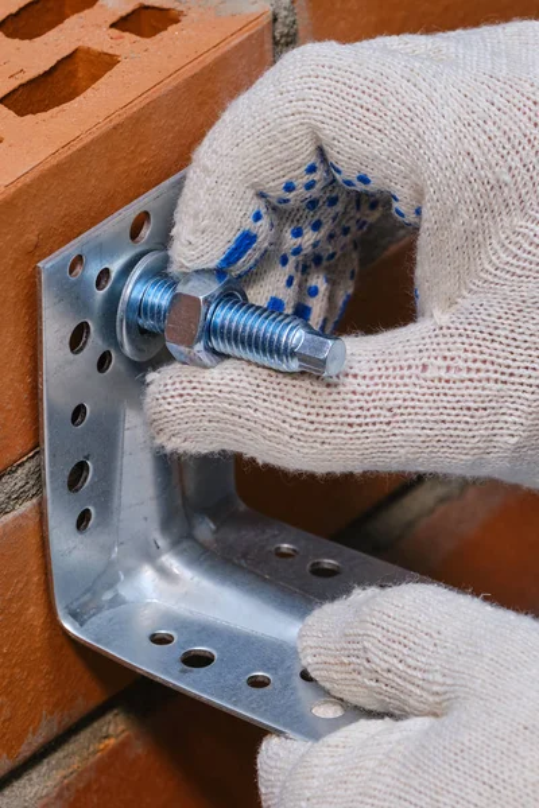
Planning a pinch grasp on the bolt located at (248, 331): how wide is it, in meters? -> 0.012
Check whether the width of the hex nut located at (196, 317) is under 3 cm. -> yes
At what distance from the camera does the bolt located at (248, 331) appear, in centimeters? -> 39.3
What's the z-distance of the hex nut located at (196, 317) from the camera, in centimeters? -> 39.9
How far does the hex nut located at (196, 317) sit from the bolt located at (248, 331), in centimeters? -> 1.4
